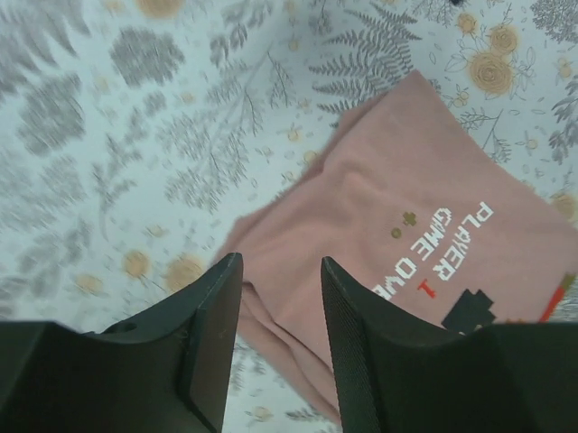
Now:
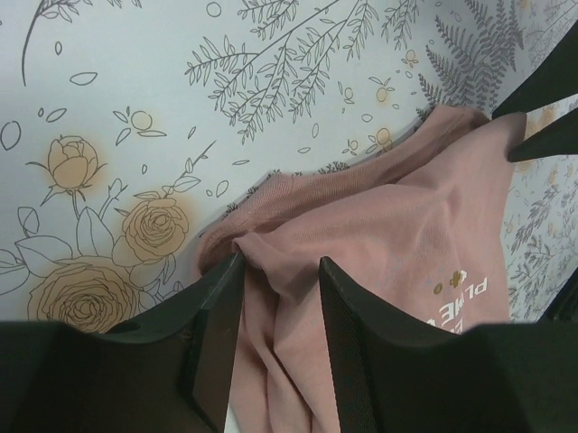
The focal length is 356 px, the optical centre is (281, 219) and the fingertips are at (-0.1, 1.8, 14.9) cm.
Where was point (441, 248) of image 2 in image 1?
[375, 205]
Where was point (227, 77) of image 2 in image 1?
[187, 187]
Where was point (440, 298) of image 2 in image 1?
[405, 239]
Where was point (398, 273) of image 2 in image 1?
[353, 237]
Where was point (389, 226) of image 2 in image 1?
[314, 211]
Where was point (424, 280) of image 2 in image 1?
[376, 232]
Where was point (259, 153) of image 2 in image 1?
[224, 214]
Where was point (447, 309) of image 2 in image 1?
[421, 245]
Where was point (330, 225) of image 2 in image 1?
[268, 229]
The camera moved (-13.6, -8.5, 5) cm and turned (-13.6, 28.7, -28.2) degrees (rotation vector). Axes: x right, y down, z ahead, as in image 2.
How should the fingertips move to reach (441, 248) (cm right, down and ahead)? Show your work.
In image 1: (375, 205)
Lens distortion: small
Without the rotation = (375, 205) rotated by (13.6, -28.7, 28.2) degrees = (216, 123)
Disparity in x = 216 - 441 = -225 px
Pixels from centre = 216 - 281 = -65 px
Depth = (focal length × move right - pixels from centre × move ahead) / disparity = (356 × (-13.6) - (-65) × 5) / (-225) = (-4841.6 - (-325)) / (-225) = -4516.6 / (-225) = 20.1 cm
Right of the camera = (x - centre x) × depth / focal length = (441 - 281) × 20.1 / 356 = 9.0 cm
Down from the camera = (y - centre y) × depth / focal length = (248 - 219) × 20.1 / 356 = 1.6 cm
From the fingertips = (right, down, depth) - fingertips = (9.0, 1.6, 20.1) - (-0.1, 1.8, 14.9) = (9.1, -0.2, 5.2) cm
Between the fingers? no
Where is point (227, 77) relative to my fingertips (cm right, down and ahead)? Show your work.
In image 1: (187, 187)
Lens distortion: small
Without the rotation = (187, 187) rotated by (13.6, -28.7, 28.2) degrees = (1, -39)
Disparity in x = 1 - 227 = -226 px
Pixels from centre = 1 - 281 = -280 px
Depth = (focal length × move right - pixels from centre × move ahead) / disparity = (356 × (-13.6) - (-280) × 5) / (-226) = (-4841.6 - (-1400)) / (-226) = -3441.6 / (-226) = 15.2 cm
Right of the camera = (x - centre x) × depth / focal length = (227 - 281) × 15.2 / 356 = -2.3 cm
Down from the camera = (y - centre y) × depth / focal length = (77 - 219) × 15.2 / 356 = -6.1 cm
From the fingertips = (right, down, depth) - fingertips = (-2.3, -6.1, 15.2) - (-0.1, 1.8, 14.9) = (-2.2, -7.9, 0.3) cm
Between the fingers? no
